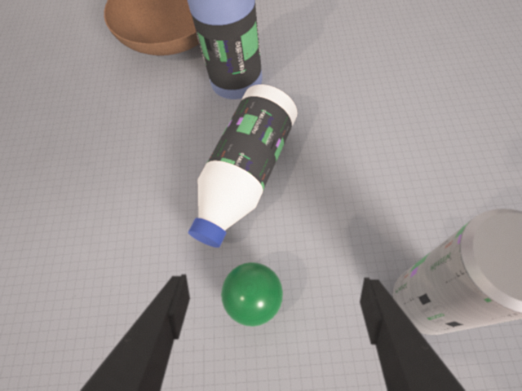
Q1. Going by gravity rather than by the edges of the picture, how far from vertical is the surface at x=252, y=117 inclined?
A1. 89°

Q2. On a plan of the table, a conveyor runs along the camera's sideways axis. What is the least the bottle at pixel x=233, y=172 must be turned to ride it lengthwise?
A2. 68°

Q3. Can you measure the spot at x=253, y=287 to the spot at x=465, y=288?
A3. 0.136 m

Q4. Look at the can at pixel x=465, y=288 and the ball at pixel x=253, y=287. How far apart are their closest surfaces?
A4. 0.090 m

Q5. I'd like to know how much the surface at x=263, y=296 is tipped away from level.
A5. 30°

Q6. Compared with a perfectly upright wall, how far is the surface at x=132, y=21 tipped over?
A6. 52°

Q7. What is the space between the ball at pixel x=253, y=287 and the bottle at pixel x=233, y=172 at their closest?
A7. 0.023 m

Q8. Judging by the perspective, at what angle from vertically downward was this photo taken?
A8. 26°

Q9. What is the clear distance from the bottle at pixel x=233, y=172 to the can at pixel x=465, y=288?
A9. 0.133 m

